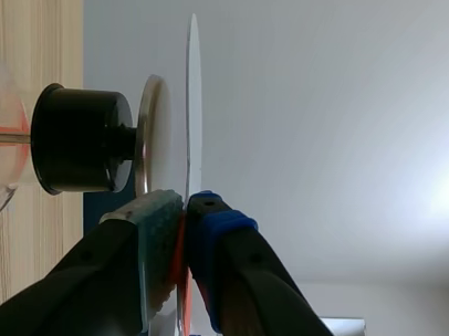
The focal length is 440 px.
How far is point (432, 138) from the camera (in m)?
1.47
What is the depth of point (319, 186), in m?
1.76
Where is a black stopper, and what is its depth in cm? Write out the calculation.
Position in the image: (82, 133)
Edges: (83, 90), (83, 190)
Size in the image = 190 - 90 = 100 px
Real size ≈ 3.4 cm
Distance from the camera = focal length · real size / size in the image = 440 · 3.4 / 100 = 15.0 cm
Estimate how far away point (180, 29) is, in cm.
113.8
